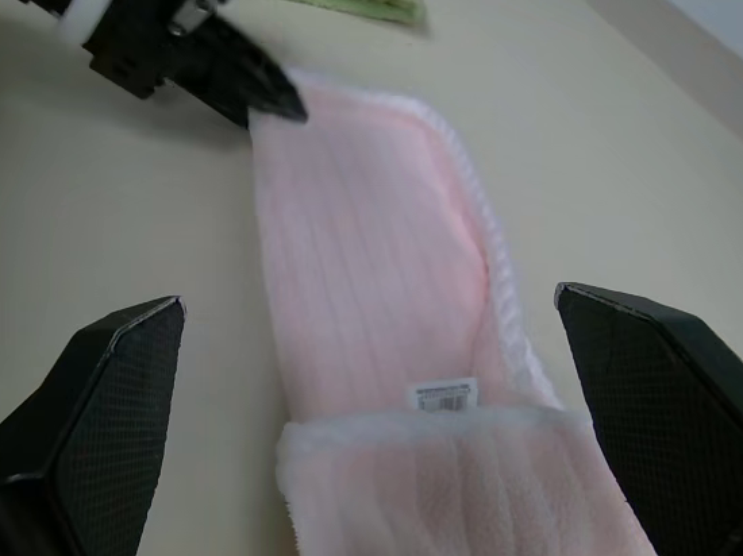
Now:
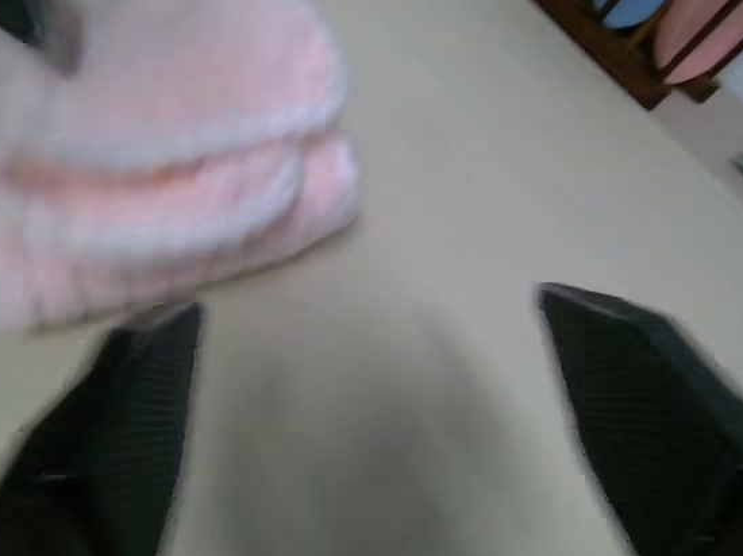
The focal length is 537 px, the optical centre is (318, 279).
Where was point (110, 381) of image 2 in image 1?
on the gripper
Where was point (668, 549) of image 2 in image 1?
on the gripper
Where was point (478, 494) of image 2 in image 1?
out of view
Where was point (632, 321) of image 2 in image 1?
on the gripper
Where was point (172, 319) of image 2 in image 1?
on the gripper
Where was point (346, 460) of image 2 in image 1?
out of view
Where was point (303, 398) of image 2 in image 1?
out of view
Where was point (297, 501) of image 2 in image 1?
out of view
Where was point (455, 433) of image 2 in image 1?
out of view
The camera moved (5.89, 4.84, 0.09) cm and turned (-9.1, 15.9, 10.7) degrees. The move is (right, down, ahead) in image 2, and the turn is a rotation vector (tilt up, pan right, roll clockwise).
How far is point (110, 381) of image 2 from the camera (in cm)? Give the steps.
In image 1: it moves with the camera, so can't triangulate
Depth ~ 6.6 cm
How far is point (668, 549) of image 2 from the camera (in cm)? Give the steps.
In image 1: it moves with the camera, so can't triangulate
Depth ~ 6.7 cm
